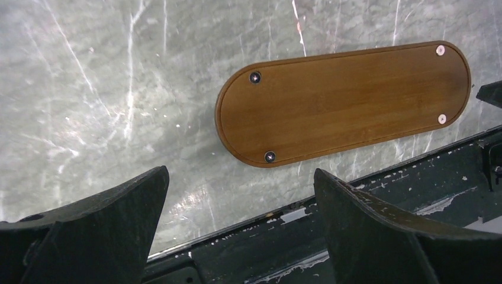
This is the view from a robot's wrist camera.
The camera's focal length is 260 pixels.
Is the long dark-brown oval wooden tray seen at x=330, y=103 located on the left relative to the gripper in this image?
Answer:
Nope
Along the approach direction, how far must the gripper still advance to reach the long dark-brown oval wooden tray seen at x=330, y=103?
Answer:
4.6 inches
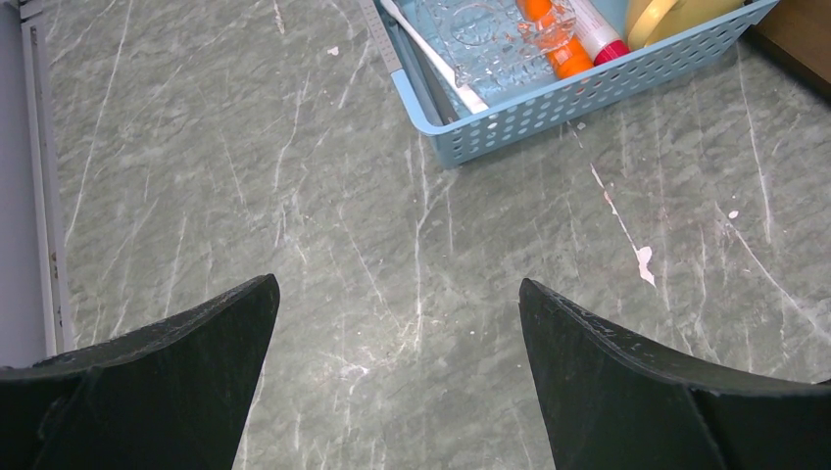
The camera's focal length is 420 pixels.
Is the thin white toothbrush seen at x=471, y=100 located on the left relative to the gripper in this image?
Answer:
Nope
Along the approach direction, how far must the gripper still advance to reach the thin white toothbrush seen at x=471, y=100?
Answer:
10.3 inches
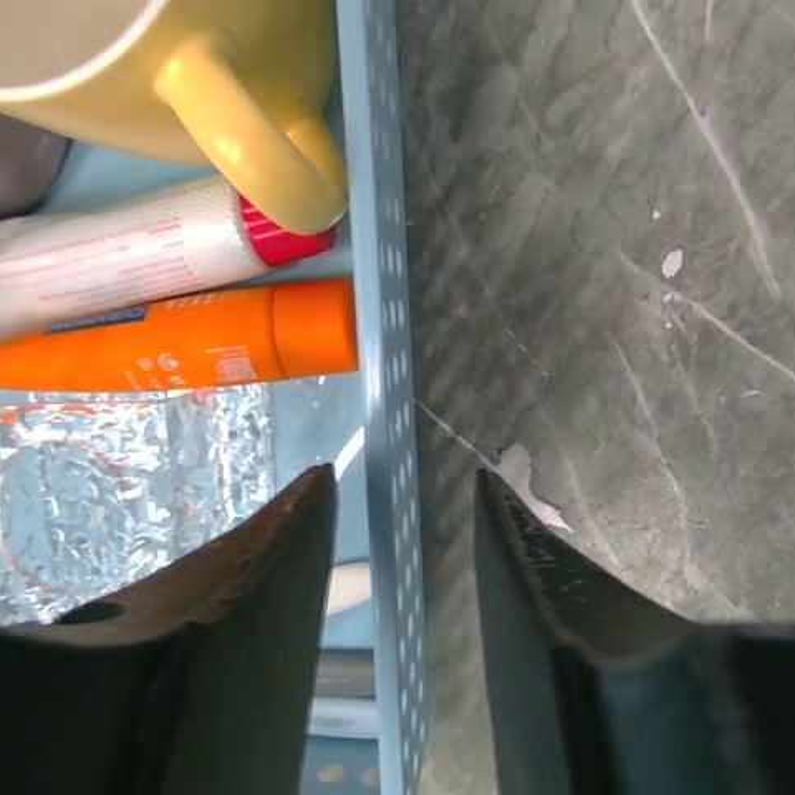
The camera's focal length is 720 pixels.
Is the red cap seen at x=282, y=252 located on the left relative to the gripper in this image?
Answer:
Yep
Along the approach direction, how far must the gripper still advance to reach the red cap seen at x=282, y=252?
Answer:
3.3 inches
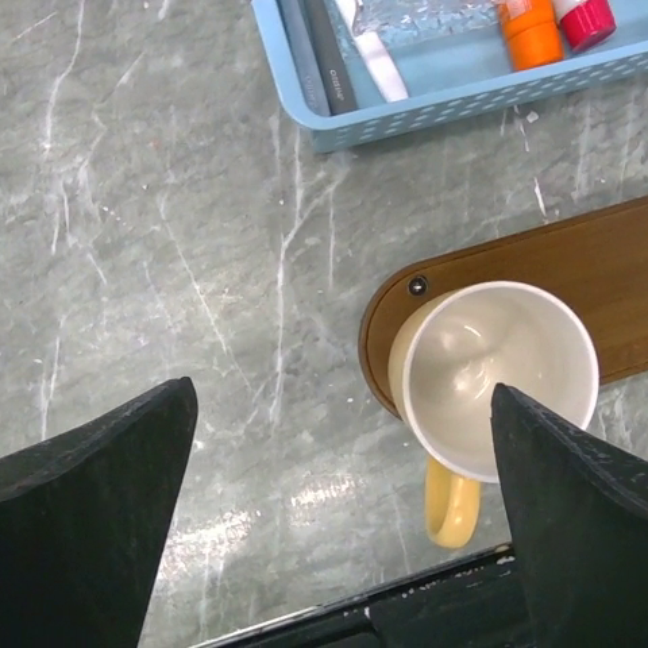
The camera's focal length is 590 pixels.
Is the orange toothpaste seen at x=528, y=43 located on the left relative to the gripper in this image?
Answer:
Nope
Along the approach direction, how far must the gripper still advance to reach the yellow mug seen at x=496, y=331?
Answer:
4.5 inches
